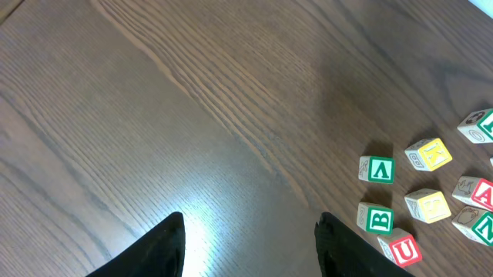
Please tell me the depth of the wooden cube at (473, 191) as seen from the camera. Answer in m.
Answer:
0.289
What's the forward offset of the block at (375, 215) from the fingertips along the tool axis in m?
Answer:
0.152
For alignment with the block at (375, 215), is a rightward move of the end effector required?
Answer:
Yep.
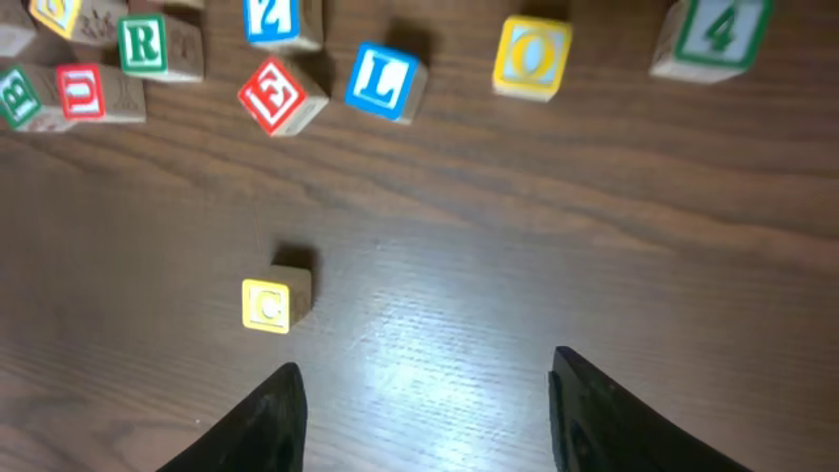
Please tell me the depth of the cube at (161, 50) as seen from the camera. Answer in m.
Answer:
0.228
What's the forward offset of the wooden block at (283, 98) from the fingertips along the tool axis in m?
Answer:
0.155
For alignment with the cube at (161, 50), is a rightward move of the end effector required?
Answer:
Nope.
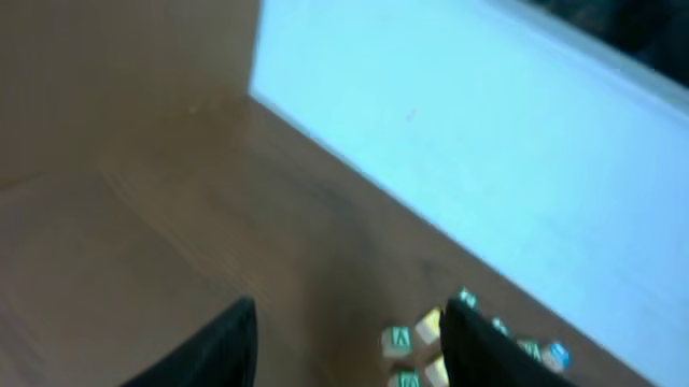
Please tell me the depth of the block at (395, 339) as seen from the camera. Answer in m.
Answer:
0.465
For alignment with the block at (395, 339), is a rightward move of the end effector required?
Answer:
Yep.
